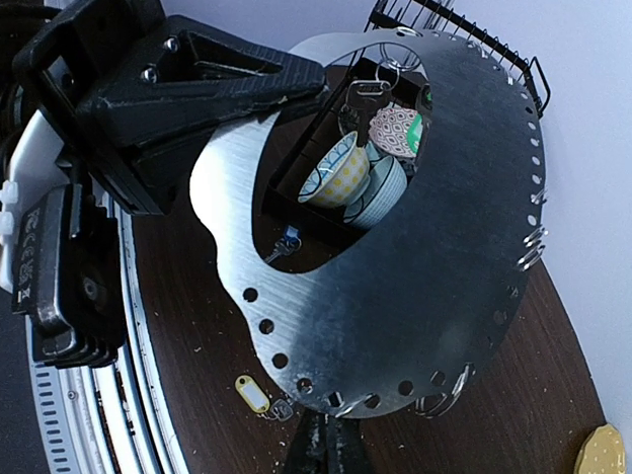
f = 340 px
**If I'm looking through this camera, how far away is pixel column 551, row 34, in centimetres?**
roughly 47.4 cm

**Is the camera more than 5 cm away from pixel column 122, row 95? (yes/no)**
yes

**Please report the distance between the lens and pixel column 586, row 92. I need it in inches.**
roughly 17.6 in

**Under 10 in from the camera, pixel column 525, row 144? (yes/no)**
yes

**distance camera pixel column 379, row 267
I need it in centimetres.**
roughly 9.2 cm

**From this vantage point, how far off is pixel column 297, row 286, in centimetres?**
roughly 9.0 cm

